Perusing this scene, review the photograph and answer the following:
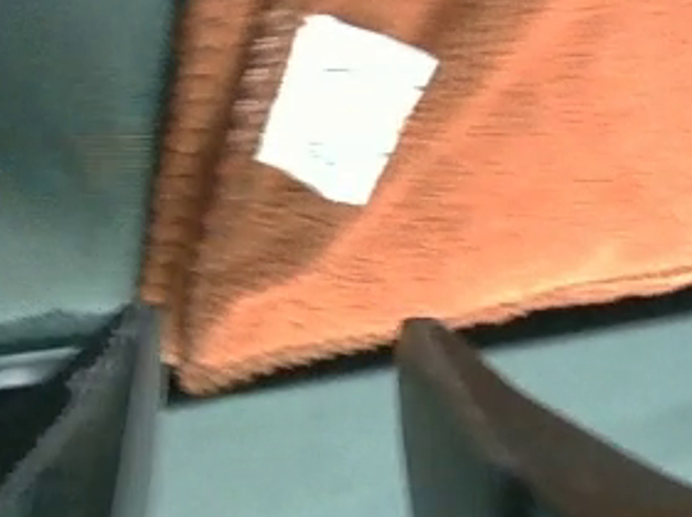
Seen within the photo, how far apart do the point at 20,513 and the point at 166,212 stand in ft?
0.27

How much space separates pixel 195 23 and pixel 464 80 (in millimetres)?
53

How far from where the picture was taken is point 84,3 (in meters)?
0.12

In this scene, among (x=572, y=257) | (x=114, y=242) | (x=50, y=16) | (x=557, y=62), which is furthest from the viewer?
(x=572, y=257)

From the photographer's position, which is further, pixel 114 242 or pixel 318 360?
pixel 318 360

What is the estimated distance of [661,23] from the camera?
0.603ft

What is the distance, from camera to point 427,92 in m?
0.17

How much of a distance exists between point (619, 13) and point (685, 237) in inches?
3.08

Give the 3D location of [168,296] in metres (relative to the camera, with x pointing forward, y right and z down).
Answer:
(0.163, -0.030, 0.006)

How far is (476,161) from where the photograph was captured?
182mm

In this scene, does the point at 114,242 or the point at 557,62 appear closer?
the point at 114,242

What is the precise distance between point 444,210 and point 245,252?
4.3cm

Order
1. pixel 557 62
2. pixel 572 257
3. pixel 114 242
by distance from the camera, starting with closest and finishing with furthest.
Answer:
pixel 114 242, pixel 557 62, pixel 572 257

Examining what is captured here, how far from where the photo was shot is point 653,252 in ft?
0.77

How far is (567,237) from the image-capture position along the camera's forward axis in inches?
8.34

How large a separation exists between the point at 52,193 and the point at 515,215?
0.10 metres

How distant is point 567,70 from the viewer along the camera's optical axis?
17.9 centimetres

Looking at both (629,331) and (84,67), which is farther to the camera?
(629,331)

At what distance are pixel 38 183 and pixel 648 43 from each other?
0.12 m

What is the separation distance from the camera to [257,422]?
19.4cm

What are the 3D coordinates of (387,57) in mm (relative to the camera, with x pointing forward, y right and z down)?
(155, 7, -32)

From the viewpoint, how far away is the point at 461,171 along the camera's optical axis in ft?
0.60

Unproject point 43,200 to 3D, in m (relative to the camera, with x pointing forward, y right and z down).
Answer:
(0.140, -0.044, -0.009)
